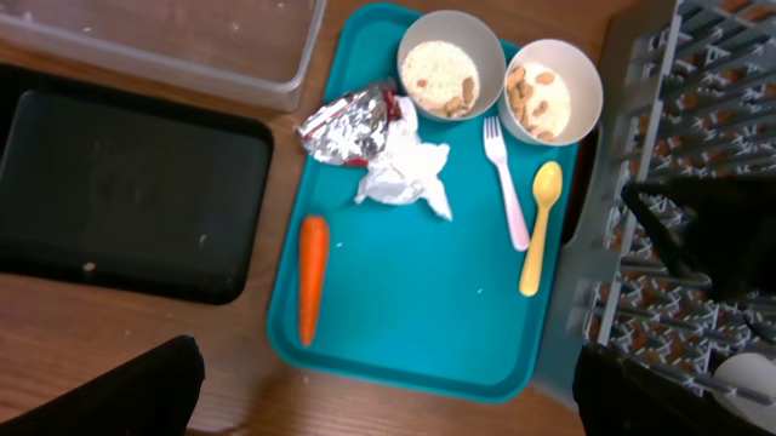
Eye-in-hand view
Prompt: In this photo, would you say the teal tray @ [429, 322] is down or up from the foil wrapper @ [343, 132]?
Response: down

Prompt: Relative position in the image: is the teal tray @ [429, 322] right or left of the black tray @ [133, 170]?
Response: right

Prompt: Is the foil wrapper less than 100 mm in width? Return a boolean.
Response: true

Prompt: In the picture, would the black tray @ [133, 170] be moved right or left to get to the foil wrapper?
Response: right

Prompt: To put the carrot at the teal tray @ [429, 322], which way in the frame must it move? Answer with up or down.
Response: down

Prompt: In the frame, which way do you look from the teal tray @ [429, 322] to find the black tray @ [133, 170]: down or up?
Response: up

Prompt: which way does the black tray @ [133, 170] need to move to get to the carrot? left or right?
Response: right

